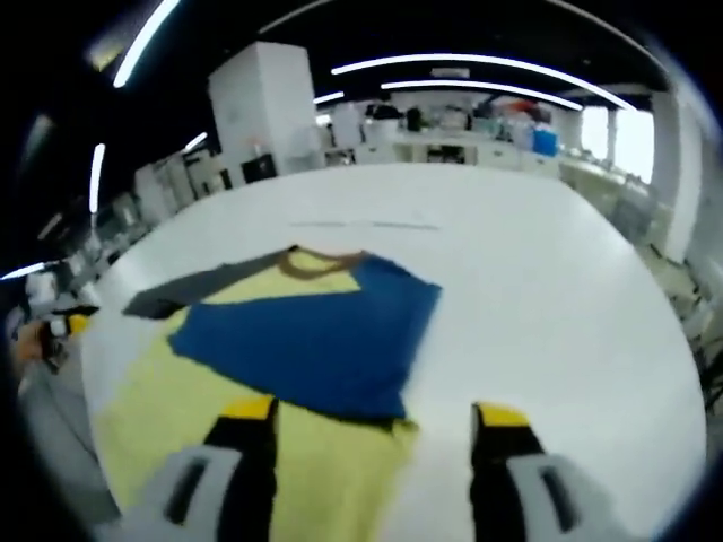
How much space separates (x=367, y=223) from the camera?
16.14 inches

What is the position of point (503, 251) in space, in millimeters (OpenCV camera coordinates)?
(184, -58, 292)

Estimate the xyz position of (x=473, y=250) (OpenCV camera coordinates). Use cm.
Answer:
(14.1, -5.8, 30.2)

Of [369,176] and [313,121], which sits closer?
[369,176]

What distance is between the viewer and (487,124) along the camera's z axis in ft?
13.015

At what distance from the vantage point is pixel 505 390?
0.487 feet

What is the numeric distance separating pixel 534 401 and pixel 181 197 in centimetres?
665.5

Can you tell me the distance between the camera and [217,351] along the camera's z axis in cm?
21.1

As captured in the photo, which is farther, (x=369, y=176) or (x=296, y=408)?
(x=369, y=176)

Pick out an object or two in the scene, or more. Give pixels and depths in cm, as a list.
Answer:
- blue sleeve [315,339]: 21.1 cm

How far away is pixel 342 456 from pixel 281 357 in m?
0.106

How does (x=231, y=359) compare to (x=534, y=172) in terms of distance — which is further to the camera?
(x=534, y=172)

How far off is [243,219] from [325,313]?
52.4 cm

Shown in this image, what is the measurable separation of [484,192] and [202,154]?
6262 millimetres

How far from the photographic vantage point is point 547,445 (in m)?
0.104

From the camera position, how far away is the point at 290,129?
7.380 ft

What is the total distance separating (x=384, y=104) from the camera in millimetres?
3420

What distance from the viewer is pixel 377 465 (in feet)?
0.403
